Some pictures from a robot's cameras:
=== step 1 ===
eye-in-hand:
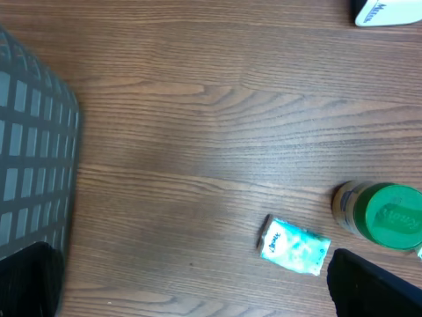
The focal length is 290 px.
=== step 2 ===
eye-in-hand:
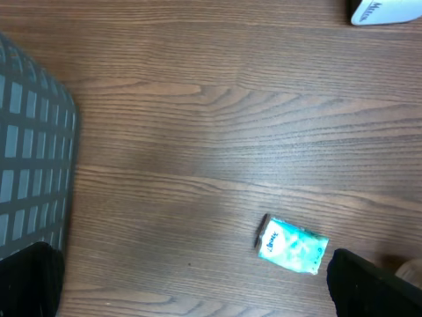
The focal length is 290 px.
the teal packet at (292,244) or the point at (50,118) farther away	teal packet at (292,244)
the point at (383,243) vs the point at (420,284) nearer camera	point at (420,284)
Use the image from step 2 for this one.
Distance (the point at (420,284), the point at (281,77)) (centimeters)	28.4
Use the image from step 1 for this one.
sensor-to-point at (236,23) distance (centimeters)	38.9
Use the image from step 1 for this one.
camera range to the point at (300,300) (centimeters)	37.5
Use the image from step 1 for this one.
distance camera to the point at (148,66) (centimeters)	38.8
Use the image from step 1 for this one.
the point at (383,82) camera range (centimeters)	38.3
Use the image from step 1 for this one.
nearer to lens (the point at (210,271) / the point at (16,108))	point at (16,108)
